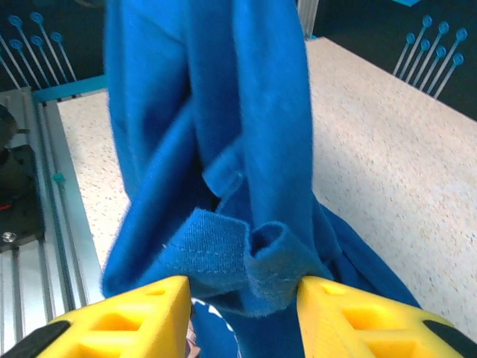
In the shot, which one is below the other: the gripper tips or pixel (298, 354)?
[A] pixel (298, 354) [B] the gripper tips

[A] pixel (298, 354)

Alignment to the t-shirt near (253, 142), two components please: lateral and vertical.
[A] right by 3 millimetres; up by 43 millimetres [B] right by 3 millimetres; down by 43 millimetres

[A] right by 3 millimetres; up by 43 millimetres

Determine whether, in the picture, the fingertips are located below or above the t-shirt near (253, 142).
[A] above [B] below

[B] below

